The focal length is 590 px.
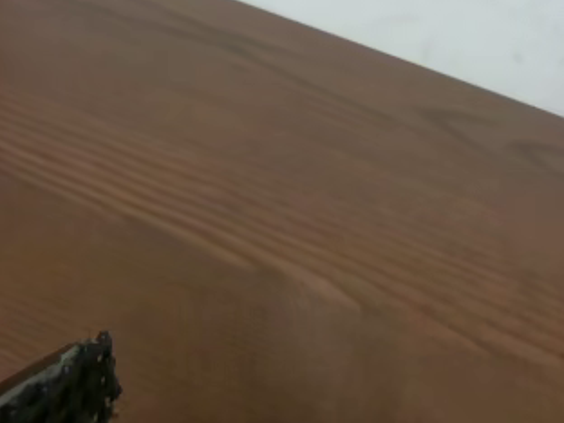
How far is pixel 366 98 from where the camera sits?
51.0 centimetres

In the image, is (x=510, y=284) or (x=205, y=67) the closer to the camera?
(x=510, y=284)

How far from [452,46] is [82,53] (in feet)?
1.110

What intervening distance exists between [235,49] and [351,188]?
0.662 ft

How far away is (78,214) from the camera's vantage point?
341mm

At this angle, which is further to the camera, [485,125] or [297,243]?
[485,125]

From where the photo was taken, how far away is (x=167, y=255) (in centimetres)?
32.9

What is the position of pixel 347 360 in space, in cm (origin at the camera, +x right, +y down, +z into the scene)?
(3.3, 7.3, 29.4)

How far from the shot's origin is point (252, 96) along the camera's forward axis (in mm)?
474

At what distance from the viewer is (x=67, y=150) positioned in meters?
0.381

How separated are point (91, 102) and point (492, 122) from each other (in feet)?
1.106

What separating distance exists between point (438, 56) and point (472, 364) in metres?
0.373

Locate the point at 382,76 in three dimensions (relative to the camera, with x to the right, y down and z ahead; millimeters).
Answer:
(96, -129, 550)

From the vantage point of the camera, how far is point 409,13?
56.8cm

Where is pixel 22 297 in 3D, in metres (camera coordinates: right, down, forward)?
(-0.115, 0.038, 0.294)

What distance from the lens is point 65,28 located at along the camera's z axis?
1.640 feet

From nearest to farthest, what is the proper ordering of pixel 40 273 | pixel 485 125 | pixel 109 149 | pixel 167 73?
pixel 40 273
pixel 109 149
pixel 167 73
pixel 485 125

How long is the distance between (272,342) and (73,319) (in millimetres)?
90

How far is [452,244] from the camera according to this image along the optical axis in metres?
0.375

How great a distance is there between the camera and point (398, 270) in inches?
13.72

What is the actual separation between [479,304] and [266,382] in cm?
13.8

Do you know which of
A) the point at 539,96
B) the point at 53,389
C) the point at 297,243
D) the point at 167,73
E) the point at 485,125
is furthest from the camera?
the point at 539,96
